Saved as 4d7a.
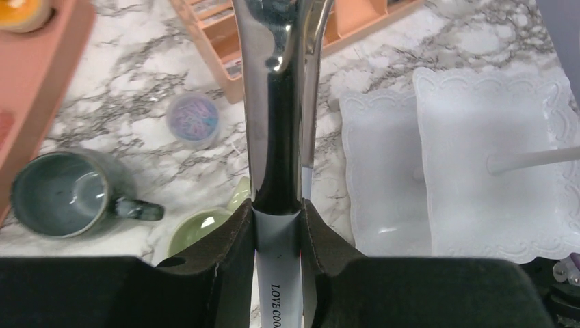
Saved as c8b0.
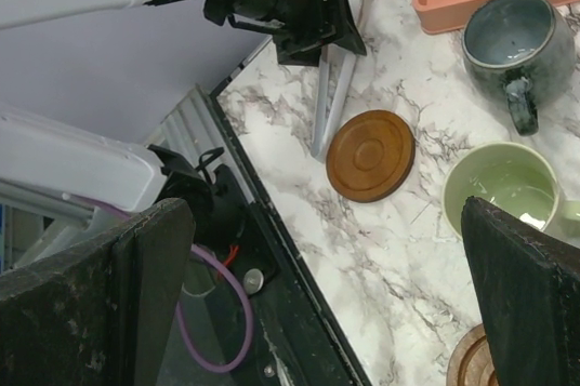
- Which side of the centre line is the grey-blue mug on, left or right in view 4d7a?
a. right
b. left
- b
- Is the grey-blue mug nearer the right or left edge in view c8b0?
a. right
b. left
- a
